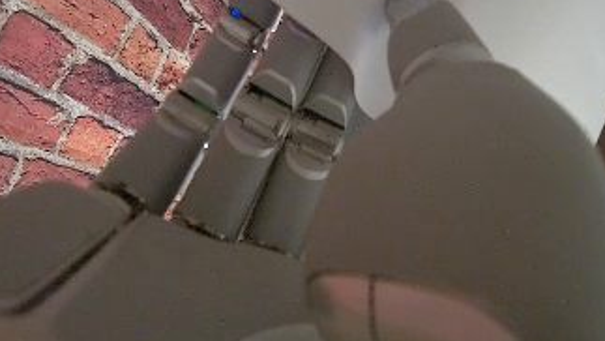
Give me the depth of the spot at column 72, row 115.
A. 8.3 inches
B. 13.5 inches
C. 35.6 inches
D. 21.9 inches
D
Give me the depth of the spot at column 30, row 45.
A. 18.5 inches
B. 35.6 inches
A
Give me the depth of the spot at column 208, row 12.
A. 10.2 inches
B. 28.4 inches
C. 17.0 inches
B
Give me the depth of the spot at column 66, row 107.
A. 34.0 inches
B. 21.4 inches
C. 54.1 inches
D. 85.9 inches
B
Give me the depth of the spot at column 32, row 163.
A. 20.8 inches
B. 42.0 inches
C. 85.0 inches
A
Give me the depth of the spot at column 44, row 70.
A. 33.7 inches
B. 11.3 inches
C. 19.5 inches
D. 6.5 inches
C
